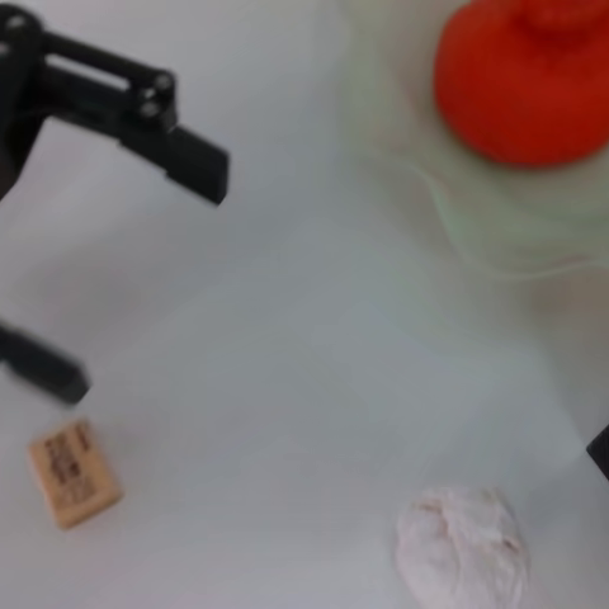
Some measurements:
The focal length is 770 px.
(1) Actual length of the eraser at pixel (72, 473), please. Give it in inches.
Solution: close to 1.3 inches
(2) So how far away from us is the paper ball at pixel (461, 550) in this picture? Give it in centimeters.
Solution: The camera is 27.3 centimeters from the paper ball at pixel (461, 550).
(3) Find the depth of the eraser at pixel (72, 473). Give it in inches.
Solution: 10.6 inches or so.
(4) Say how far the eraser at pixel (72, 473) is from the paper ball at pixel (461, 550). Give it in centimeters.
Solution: I'd say 13.8 centimeters.
